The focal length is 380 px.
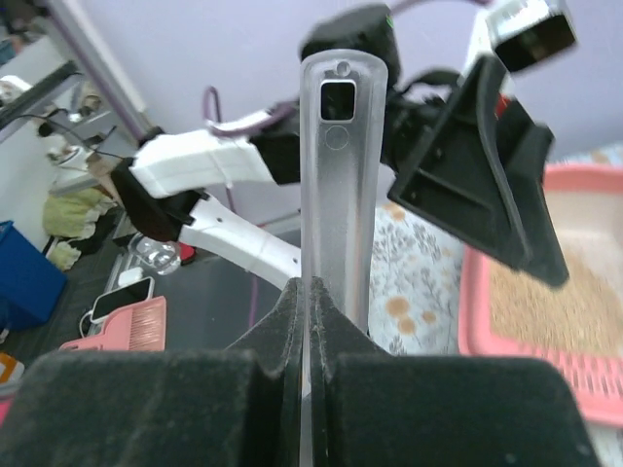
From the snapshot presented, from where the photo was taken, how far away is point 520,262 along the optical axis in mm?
197

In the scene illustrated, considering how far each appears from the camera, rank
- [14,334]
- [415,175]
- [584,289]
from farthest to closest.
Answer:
1. [14,334]
2. [584,289]
3. [415,175]

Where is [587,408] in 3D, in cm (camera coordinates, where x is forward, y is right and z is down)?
(39.8, 29.1, 18.0)

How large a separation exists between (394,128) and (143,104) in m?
0.552

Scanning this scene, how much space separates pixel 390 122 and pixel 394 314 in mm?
416

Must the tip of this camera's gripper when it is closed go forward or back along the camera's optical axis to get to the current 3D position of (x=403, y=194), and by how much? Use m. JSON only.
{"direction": "forward", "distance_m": 0.087}

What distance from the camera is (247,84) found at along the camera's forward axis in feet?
2.186

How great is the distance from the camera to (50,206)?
2.559 meters

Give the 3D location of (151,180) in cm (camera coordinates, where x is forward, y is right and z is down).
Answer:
(43.9, -18.5, -6.6)

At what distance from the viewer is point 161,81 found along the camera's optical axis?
0.654 m

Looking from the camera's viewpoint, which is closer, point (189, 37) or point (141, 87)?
point (189, 37)

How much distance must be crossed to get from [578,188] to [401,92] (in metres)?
0.452

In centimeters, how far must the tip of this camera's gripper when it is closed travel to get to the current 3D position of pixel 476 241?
11.5

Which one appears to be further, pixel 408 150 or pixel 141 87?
pixel 141 87

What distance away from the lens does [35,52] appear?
2.999 metres

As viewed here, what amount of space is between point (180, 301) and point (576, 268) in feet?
2.390

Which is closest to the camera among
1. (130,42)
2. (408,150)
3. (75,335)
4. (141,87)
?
(408,150)

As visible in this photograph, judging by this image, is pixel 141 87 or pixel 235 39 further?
pixel 141 87

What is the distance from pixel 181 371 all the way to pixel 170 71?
715mm

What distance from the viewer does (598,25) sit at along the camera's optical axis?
643mm

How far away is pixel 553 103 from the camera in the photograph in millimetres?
739

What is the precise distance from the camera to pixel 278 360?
0.071 meters

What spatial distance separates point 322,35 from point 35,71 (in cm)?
359.3

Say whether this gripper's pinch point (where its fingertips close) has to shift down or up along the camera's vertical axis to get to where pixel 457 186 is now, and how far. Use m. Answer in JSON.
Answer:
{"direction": "up", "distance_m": 0.050}

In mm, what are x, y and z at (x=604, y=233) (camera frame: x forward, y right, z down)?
(613, 476, -8)

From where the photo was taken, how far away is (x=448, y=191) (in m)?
0.229

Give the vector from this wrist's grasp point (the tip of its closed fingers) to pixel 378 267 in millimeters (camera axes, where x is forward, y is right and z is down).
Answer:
(570, 126, 36)
